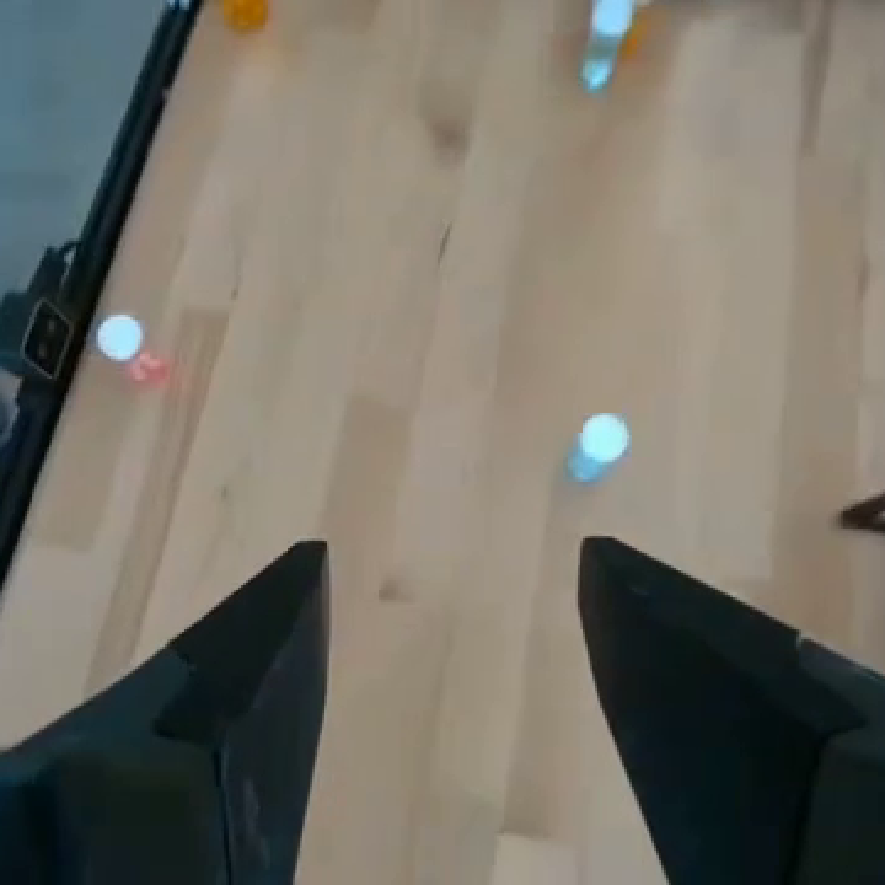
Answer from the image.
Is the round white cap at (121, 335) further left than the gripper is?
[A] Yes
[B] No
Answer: [A]
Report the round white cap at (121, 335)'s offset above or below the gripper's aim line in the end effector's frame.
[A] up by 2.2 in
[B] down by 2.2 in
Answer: [B]
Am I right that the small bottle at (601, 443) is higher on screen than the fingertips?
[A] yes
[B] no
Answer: [A]
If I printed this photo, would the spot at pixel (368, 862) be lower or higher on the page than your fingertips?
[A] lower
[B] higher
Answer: [A]
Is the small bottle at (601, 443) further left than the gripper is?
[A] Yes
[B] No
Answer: [B]
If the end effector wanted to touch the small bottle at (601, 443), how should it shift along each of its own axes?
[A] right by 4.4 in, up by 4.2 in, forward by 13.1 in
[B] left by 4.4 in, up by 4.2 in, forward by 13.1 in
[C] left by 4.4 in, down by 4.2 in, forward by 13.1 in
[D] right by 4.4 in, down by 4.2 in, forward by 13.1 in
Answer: [D]
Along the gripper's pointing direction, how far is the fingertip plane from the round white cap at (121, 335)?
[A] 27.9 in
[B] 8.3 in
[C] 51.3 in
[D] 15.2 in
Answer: [D]
